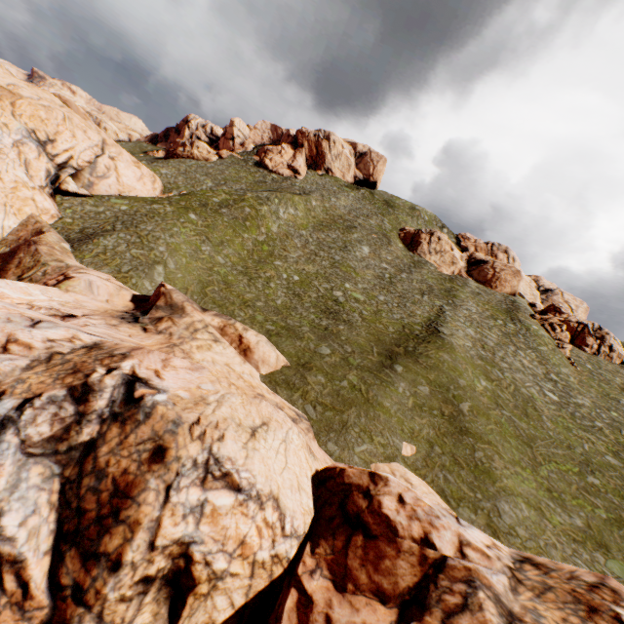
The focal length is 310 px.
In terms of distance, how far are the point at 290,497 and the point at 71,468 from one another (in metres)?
6.91

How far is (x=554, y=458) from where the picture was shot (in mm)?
22844

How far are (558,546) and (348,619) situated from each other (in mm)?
14582

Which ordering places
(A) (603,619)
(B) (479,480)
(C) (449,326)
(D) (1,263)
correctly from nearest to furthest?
(A) (603,619)
(B) (479,480)
(D) (1,263)
(C) (449,326)

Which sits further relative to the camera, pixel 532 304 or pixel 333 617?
pixel 532 304

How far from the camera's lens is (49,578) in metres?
7.61

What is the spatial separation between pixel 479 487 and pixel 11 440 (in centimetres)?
2145

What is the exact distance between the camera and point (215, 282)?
32000mm

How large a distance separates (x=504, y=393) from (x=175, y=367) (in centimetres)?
2887

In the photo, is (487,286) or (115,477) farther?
(487,286)

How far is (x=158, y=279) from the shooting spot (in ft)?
90.2

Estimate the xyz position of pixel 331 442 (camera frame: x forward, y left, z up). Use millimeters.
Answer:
(18219, -1167, -7601)

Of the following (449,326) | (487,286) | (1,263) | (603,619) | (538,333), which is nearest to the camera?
(603,619)

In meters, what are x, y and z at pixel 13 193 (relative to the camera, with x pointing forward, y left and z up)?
(25.62, 24.54, 9.73)

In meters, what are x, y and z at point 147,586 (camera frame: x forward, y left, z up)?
(8.21, 4.32, -7.22)

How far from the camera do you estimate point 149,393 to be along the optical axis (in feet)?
33.7

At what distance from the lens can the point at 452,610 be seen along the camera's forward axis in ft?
27.1

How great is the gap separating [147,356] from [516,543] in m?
19.5

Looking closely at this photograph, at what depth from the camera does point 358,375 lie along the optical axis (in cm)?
2472

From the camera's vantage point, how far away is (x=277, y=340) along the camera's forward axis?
1069 inches

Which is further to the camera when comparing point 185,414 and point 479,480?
point 479,480

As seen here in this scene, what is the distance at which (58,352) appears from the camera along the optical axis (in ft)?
38.2

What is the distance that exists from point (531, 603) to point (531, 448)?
17605 millimetres
